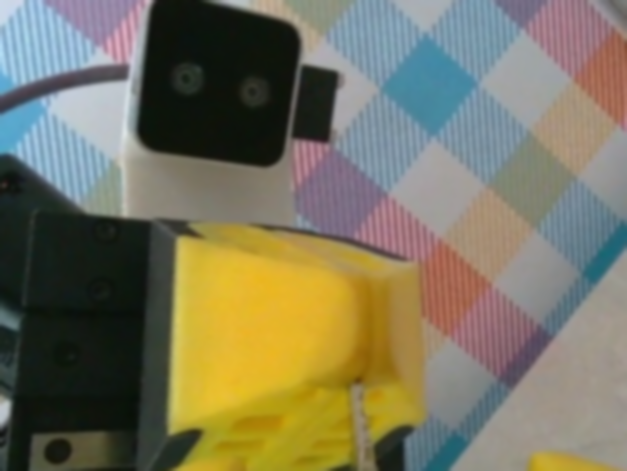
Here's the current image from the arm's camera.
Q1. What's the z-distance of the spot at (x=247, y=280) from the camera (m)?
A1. From where the picture was taken, the spot at (x=247, y=280) is about 0.104 m away.

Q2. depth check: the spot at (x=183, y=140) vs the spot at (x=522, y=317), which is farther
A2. Of the spot at (x=183, y=140) and the spot at (x=522, y=317), the one sitting further away is the spot at (x=522, y=317).

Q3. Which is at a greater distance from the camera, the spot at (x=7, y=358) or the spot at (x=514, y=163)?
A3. From the camera's viewpoint, the farther of the spot at (x=7, y=358) and the spot at (x=514, y=163) is the spot at (x=514, y=163).

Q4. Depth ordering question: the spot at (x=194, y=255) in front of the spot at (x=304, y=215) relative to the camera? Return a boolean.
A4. True

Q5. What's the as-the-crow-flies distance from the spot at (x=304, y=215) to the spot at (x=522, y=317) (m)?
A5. The direct distance between the spot at (x=304, y=215) and the spot at (x=522, y=317) works out to 0.306 m.

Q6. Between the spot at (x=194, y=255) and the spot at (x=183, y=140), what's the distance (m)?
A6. The distance of the spot at (x=194, y=255) from the spot at (x=183, y=140) is about 0.072 m.

